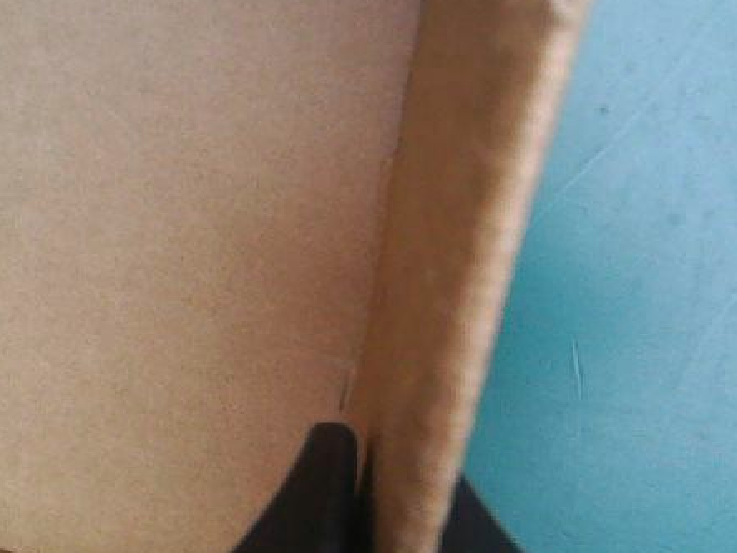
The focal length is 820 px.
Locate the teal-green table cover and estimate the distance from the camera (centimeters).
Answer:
(716, 326), 17.4 centimeters

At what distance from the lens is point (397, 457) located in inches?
3.83

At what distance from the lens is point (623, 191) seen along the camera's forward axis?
17.0cm

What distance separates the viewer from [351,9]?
0.538ft

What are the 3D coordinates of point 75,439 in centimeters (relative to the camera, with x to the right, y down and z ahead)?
(-6.8, 3.8, 19.3)

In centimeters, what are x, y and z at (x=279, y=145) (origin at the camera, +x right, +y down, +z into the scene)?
(-1.9, -2.8, 17.2)

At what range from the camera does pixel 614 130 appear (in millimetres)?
168

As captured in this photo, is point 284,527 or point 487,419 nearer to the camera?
point 284,527

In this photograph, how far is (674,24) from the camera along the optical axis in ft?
0.533

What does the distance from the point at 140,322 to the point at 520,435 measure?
0.291 ft

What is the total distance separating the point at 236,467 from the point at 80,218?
2.61 inches

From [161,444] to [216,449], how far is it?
1.3 cm

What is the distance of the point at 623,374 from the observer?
0.584 ft

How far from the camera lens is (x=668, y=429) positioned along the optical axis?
0.588 ft

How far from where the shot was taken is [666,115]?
0.544 ft

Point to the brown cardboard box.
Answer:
(477, 190)

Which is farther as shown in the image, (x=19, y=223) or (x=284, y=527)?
(x=19, y=223)

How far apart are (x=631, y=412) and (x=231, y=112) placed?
4.23 inches
